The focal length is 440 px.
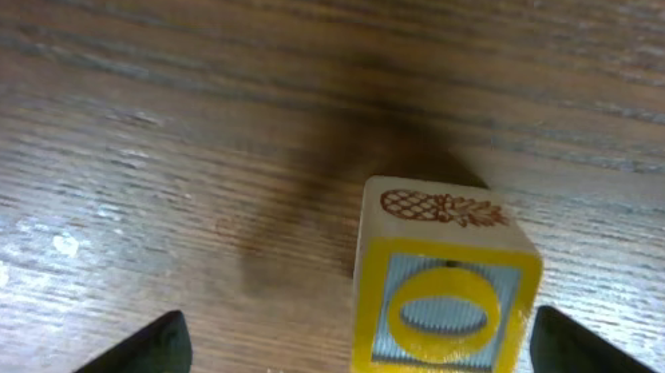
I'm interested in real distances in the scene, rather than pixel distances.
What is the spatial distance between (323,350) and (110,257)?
2.35 inches

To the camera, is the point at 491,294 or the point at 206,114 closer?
the point at 491,294

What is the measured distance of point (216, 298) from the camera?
4.52 inches

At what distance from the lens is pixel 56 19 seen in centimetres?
9.5

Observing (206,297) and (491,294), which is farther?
(206,297)

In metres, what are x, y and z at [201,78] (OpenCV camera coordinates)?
(-0.028, -0.024, 0.097)

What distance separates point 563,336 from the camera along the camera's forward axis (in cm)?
7.8

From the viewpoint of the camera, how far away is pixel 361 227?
0.298 feet

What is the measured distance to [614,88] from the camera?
0.089 metres

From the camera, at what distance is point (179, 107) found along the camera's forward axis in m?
0.099

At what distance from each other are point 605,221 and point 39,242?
0.457 ft

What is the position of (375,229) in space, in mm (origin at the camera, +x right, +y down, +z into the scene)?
(8, 8, 81)

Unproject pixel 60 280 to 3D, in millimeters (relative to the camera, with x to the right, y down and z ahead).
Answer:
(-70, 24, 117)

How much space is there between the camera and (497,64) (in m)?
0.090

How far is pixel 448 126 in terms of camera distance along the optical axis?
0.095m

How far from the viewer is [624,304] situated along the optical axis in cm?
10.6

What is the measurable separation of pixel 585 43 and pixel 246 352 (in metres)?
0.112

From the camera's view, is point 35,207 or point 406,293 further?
point 35,207

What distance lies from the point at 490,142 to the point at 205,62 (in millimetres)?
65

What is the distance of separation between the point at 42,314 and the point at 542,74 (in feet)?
0.455

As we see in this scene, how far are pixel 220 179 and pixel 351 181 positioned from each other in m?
0.031
